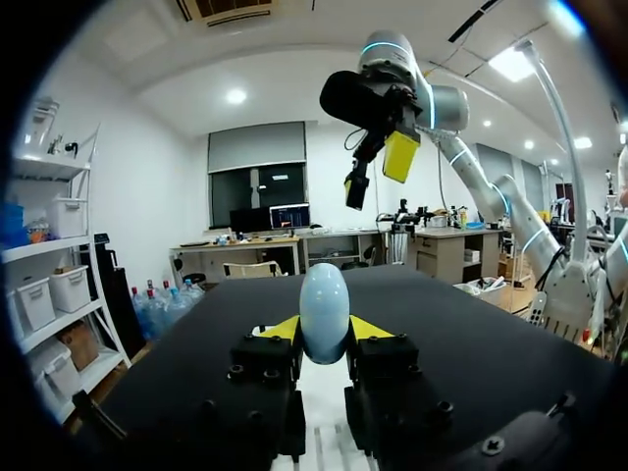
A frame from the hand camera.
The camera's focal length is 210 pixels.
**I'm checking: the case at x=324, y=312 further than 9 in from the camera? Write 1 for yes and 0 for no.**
0

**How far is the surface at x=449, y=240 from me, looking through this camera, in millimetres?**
1644 mm

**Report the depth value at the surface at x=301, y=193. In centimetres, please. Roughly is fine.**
302 cm

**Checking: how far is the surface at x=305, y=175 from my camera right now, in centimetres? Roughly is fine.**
292 cm

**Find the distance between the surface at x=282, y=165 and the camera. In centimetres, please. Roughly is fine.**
297 cm

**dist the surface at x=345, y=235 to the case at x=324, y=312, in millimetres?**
2385 mm

